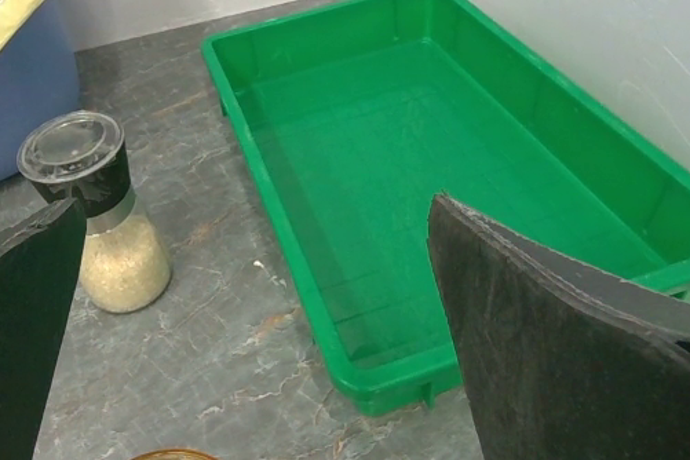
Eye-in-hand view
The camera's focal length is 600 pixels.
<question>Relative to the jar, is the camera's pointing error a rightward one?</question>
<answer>yes</answer>
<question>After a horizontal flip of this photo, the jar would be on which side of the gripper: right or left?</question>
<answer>right</answer>
